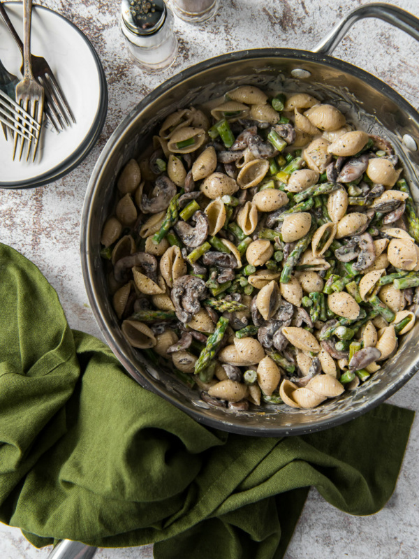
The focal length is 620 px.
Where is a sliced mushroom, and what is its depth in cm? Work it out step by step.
Position in the image: (188, 296)
Endpoints: (183, 322), (192, 275)
Size in the image = √((192 − 183)² + (322 − 275)²) = 48 px
Physical size ≈ 3.5 cm
Depth = focal length × physical size / size in the image = 620 × 3.5 / 48 = 45.2 cm
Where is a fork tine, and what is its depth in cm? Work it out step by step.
Position in the image: (40, 121)
Endpoints: (33, 161), (41, 97)
Size in the image = √((41 − 33)² + (161 − 97)²) = 64 px
Physical size ≈ 4.9 cm
Depth = focal length × physical size / size in the image = 620 × 4.9 / 64 = 47.5 cm
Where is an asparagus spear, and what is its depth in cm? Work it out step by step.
Position in the image: (297, 254)
Endpoints: (281, 282), (315, 222)
Size in the image = √((315 − 281)² + (282 − 222)²) = 69 px
Physical size ≈ 5.1 cm
Depth = focal length × physical size / size in the image = 620 × 5.1 / 69 = 45.8 cm
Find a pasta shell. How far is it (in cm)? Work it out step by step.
Position in the image: (349, 144)
Endpoints: (329, 152), (368, 135)
Size in the image = √((368 − 329)² + (152 − 135)²) = 43 px
Physical size ≈ 3.1 cm
Depth = focal length × physical size / size in the image = 620 × 3.1 / 43 = 44.7 cm
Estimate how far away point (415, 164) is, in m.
0.458
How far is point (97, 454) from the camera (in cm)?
44.6
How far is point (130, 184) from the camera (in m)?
0.454
